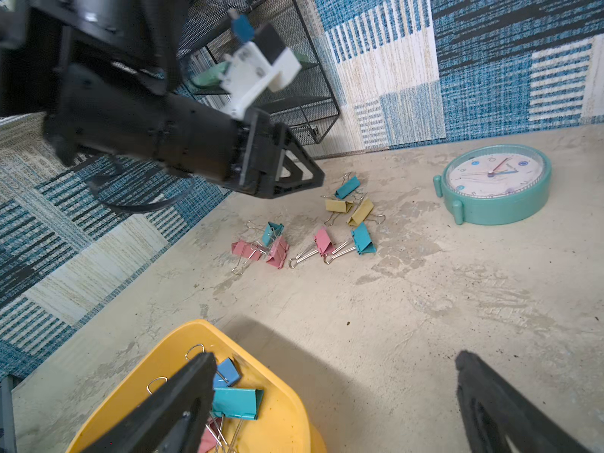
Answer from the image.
To hold on to the round teal clock for as long as possible while panning, which way should the camera go, right or left?
A. left
B. right
B. right
To slide the round teal clock to the nearest side edge of the photo, which way should it move, right or left?
A. right
B. left
A. right
Is it true that the teal clip @ column 237, row 403 is closer to the camera than the pink clip @ column 280, row 247?
A. no
B. yes
B. yes
